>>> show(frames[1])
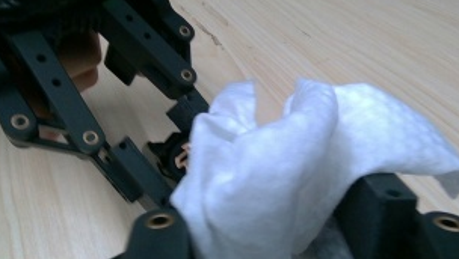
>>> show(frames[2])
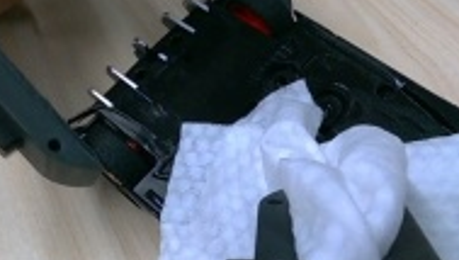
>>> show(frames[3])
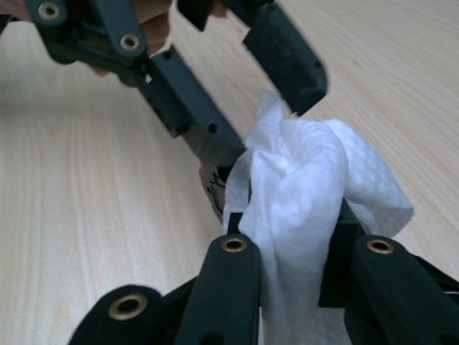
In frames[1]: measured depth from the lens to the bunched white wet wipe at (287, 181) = 7 cm.
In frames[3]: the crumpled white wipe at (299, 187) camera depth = 7 cm.
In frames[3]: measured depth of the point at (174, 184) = 21 cm.
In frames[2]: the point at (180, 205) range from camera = 11 cm.
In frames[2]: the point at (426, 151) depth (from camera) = 9 cm.
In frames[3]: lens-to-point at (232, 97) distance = 27 cm.
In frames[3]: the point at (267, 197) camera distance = 8 cm.
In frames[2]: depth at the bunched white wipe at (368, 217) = 8 cm.
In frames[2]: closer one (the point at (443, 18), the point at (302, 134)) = The point at (302, 134).
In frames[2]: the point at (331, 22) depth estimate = 21 cm.
